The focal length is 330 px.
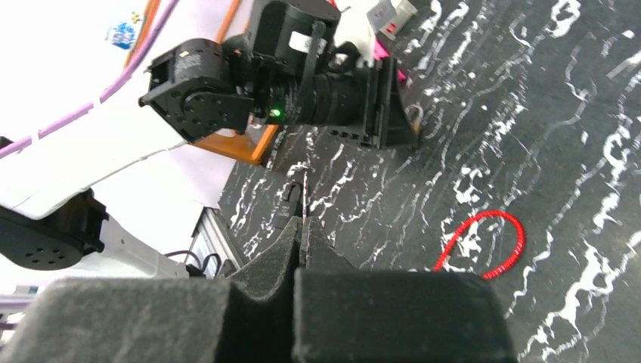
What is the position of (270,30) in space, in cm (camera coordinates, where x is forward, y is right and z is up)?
(26.0, -4.0, 12.3)

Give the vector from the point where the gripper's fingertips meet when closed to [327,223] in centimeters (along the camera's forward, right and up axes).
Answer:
(36.3, 1.8, -4.3)

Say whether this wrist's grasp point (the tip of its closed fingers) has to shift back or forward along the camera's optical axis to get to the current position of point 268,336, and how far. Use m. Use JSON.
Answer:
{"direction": "back", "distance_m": 0.095}

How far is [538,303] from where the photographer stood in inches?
11.12

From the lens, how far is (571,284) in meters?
0.269

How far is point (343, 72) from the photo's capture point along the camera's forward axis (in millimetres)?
350

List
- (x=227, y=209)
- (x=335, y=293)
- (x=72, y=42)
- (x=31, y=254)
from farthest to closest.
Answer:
1. (x=227, y=209)
2. (x=72, y=42)
3. (x=31, y=254)
4. (x=335, y=293)

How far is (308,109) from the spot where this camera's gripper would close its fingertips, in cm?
19.1

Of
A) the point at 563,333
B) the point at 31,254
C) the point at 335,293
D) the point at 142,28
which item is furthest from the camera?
the point at 142,28

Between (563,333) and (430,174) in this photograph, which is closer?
(563,333)

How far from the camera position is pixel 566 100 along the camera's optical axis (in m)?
0.305

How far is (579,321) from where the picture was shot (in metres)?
0.260

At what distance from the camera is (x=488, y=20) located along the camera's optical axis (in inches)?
15.28

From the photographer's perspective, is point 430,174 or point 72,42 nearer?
point 430,174

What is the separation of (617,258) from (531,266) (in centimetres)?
6.0

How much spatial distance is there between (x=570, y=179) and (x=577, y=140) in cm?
3.7

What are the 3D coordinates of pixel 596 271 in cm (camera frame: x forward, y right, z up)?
(25.9, 22.1, -7.0)

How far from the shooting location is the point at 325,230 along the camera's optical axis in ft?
1.680

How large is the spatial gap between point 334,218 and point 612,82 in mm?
351

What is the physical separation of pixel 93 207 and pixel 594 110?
54.2 centimetres

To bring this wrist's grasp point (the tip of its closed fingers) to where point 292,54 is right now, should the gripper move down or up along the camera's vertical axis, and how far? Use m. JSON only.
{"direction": "up", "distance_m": 0.127}

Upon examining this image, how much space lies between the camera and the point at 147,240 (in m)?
0.849

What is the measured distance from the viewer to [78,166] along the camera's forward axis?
29.6 centimetres

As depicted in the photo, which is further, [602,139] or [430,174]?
[430,174]

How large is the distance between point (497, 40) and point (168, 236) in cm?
84.5

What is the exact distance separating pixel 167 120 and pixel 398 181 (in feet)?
0.926

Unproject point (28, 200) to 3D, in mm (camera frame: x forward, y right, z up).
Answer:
(301, -272, -14)
